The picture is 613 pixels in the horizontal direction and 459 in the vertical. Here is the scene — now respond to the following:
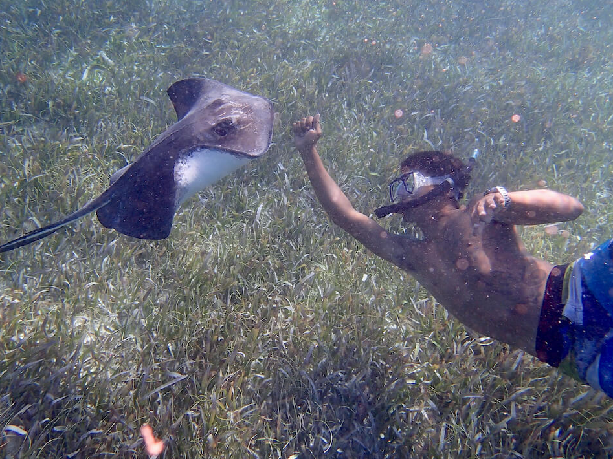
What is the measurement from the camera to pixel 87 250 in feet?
12.1

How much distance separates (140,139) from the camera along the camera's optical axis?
4.84m

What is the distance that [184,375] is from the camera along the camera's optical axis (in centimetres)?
283

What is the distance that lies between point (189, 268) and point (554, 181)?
5633 millimetres

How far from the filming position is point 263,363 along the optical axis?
3.13 m

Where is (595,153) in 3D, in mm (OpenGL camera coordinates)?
(5114, 1351, -6370)

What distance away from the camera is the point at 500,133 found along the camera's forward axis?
6269mm

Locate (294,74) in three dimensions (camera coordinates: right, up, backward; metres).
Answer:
(-0.21, 2.73, -6.15)

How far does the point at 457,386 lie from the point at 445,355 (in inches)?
12.2

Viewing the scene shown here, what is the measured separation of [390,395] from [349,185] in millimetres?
2781

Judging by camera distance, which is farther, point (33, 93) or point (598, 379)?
point (33, 93)

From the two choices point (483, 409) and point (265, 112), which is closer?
point (483, 409)

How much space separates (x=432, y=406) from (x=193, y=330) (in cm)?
214

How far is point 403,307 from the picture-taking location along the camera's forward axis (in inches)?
146

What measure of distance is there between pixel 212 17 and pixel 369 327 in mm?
7069

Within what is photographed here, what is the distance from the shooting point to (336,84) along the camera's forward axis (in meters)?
6.35

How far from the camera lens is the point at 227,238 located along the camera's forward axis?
402cm

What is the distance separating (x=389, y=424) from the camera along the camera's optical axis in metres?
2.92

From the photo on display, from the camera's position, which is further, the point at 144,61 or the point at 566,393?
the point at 144,61

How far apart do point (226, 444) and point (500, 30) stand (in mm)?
11572

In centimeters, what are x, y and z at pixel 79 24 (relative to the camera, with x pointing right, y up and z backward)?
(-422, 380, -642)

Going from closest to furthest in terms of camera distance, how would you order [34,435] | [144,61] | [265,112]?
[34,435], [265,112], [144,61]

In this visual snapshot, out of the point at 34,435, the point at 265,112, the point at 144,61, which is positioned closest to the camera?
the point at 34,435
